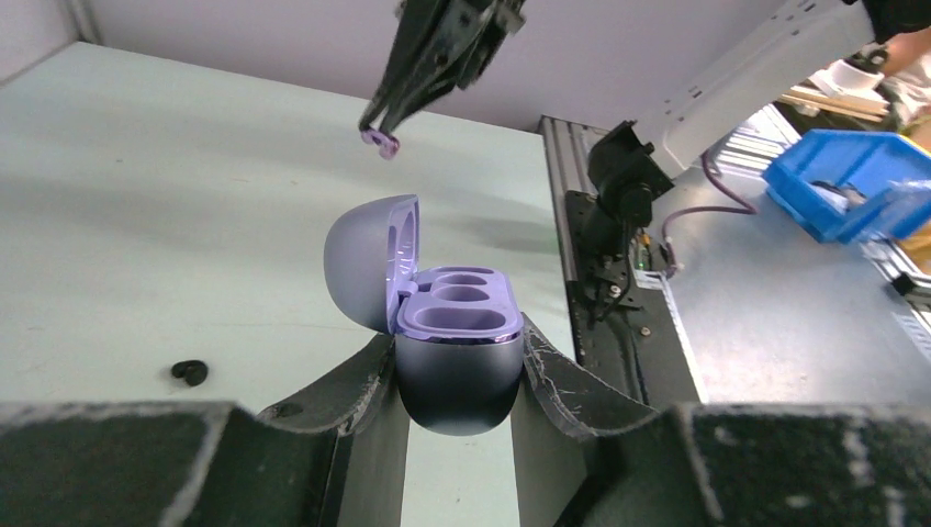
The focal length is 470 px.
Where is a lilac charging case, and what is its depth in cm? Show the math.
Location: (447, 312)
Endpoints: (363, 204), (505, 416)
Span in the image = √((505 − 363)² + (416 − 204)²) = 255 px
Real span ≈ 5.5 cm
Distance from the camera = focal length × real span ÷ span in the image = 470 × 5.5 ÷ 255 = 10.1 cm
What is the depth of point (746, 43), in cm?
43.0
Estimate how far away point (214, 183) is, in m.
0.537
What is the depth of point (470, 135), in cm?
72.6
